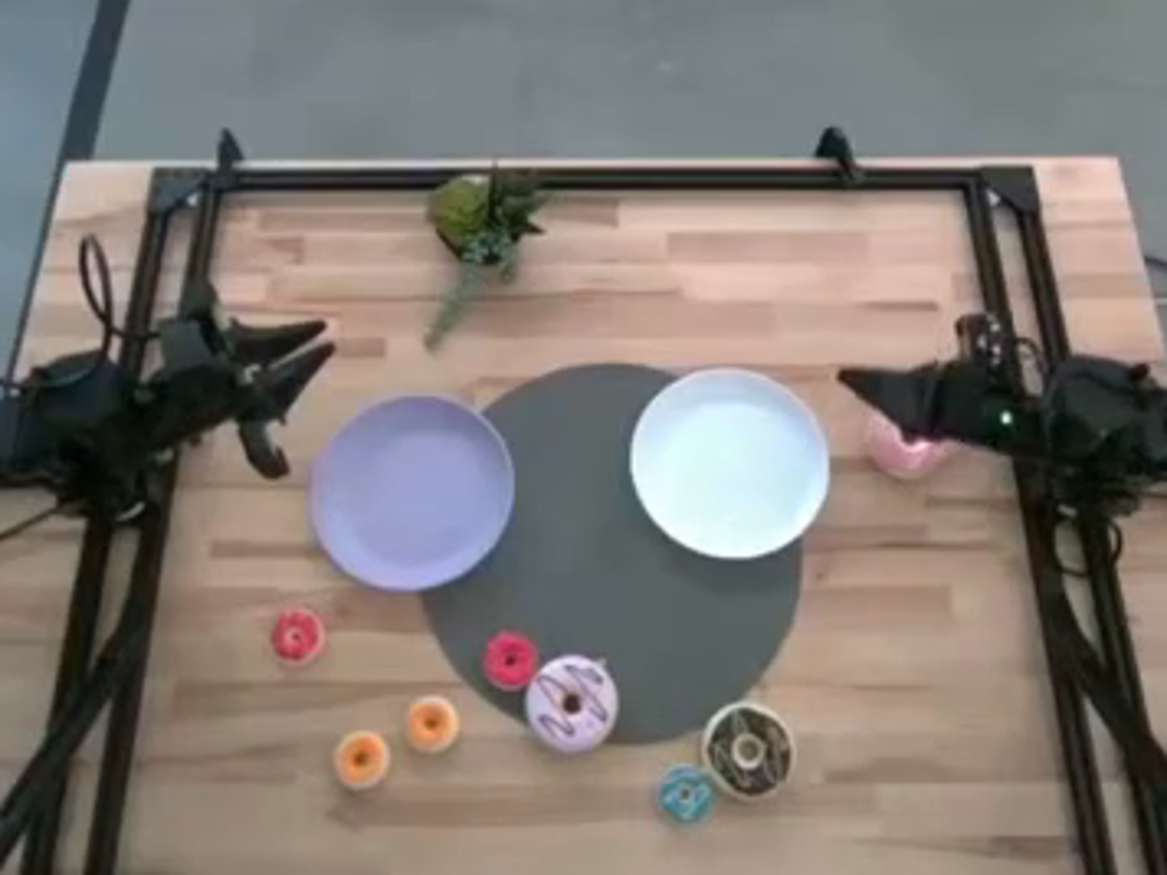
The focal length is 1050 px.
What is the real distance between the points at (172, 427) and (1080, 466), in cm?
74.8
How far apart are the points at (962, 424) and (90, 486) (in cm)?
72.6
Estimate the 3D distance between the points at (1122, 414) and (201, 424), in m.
0.725
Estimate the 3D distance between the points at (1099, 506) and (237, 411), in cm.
74.6
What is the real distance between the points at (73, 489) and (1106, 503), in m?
0.897
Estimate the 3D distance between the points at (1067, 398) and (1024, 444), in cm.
7.7
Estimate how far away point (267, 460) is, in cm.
83.6
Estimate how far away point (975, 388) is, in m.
0.800
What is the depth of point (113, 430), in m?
0.814
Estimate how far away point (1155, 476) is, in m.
0.839
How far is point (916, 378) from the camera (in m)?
0.867
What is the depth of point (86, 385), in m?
0.787
